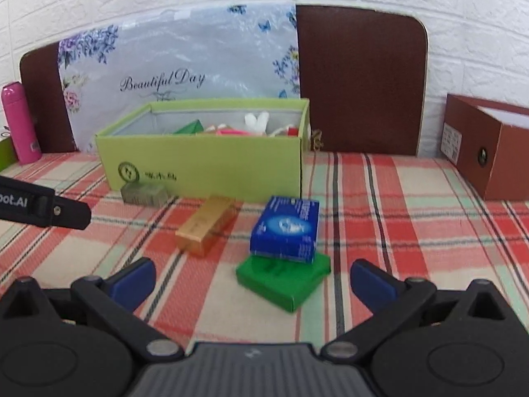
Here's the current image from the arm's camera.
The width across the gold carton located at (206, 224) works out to 4 centimetres.
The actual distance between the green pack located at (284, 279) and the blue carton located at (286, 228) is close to 5 centimetres.
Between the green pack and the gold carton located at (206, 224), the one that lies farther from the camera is the gold carton.
